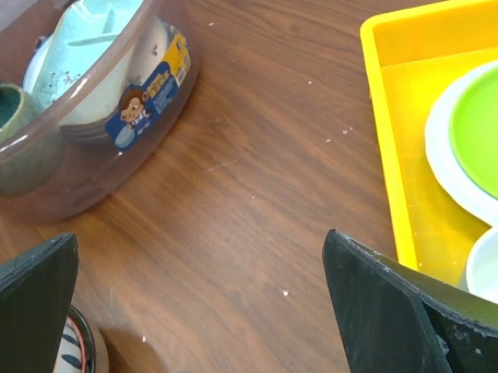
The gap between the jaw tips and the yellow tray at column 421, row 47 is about 0.399 meters.
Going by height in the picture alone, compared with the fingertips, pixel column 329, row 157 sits higher.
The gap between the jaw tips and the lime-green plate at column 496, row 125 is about 0.328 meters.
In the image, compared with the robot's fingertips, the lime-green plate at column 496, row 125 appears higher.
